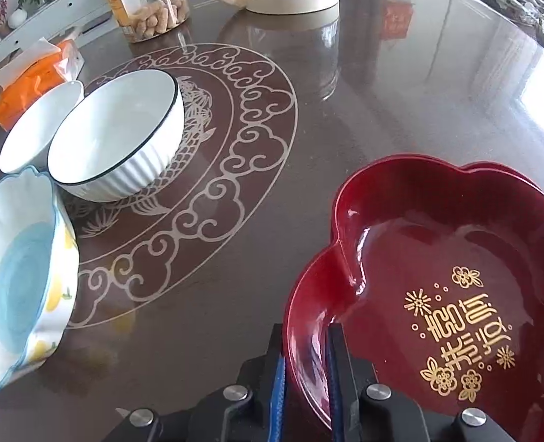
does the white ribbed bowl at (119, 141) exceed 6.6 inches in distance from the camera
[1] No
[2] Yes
2

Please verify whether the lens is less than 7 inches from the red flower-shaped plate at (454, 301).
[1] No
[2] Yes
2

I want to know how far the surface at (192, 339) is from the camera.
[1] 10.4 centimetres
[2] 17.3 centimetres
2

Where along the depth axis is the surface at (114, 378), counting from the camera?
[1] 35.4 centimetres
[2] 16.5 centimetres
2

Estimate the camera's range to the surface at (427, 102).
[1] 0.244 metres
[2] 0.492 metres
1

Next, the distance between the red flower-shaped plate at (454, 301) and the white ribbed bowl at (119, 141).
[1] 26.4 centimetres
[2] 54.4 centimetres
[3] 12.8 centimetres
1

